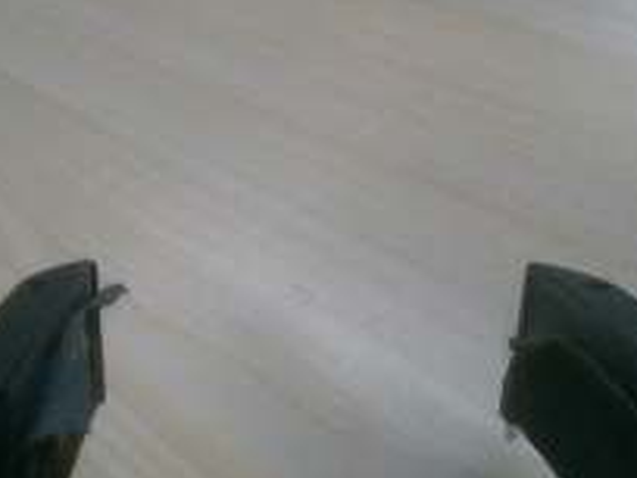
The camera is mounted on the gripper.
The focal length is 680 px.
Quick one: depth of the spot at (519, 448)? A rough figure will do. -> 0.12 meters
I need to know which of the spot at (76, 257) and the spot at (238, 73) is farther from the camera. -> the spot at (238, 73)
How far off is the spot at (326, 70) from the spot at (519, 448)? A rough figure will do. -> 0.11 meters
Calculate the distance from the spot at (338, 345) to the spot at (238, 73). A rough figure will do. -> 0.09 meters
